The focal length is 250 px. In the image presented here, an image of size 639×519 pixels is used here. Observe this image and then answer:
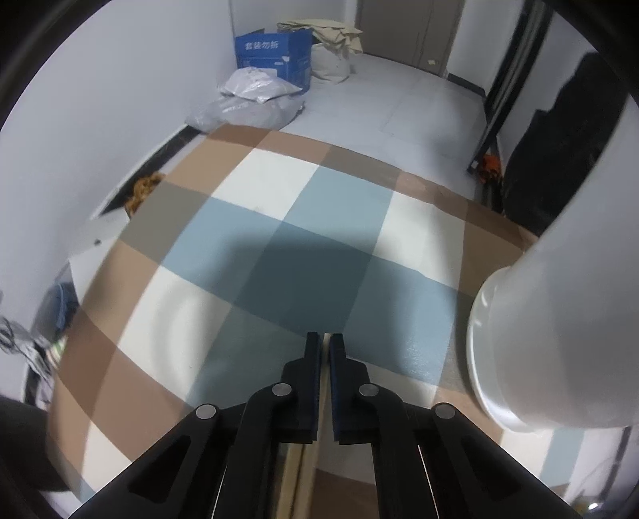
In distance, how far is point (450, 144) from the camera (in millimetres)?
902

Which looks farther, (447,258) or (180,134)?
(180,134)

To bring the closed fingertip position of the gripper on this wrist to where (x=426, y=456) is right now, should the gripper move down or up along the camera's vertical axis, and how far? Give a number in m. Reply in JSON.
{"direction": "down", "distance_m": 0.021}

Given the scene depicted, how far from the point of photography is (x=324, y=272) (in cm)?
14.3

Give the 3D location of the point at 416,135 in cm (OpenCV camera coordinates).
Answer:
(40.4, -62.1, 90.1)

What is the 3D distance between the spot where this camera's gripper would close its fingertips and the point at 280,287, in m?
0.041

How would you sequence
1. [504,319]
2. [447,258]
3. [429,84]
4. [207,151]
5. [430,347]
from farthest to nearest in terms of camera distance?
1. [429,84]
2. [207,151]
3. [447,258]
4. [430,347]
5. [504,319]

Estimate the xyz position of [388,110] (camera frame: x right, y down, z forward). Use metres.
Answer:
(0.316, -0.823, 0.987)

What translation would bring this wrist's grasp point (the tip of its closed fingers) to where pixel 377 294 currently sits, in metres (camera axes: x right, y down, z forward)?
(0.029, -0.026, 0.010)

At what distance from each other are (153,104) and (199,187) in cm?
85.4

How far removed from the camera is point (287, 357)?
4.79 inches

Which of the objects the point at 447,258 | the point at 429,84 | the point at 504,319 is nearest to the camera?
the point at 504,319

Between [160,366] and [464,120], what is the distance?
162.0cm

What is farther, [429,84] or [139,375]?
[429,84]

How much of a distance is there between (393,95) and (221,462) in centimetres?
155.9

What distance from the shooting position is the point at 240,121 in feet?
2.270

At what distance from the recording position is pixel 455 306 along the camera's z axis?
5.45 inches

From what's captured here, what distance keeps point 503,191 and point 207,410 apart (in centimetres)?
58.7

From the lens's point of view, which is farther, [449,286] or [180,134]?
[180,134]

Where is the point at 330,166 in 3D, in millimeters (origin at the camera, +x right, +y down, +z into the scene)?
(4, -86, 180)

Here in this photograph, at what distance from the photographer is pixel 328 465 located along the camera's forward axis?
9.8 centimetres

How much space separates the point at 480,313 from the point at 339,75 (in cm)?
150.1

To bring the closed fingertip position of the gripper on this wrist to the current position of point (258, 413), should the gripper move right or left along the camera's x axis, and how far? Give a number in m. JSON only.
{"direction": "left", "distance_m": 0.021}

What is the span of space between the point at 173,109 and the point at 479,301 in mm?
1084

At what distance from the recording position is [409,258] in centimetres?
15.0

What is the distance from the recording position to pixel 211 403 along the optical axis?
0.351 ft

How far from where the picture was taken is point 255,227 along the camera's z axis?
15.2 cm
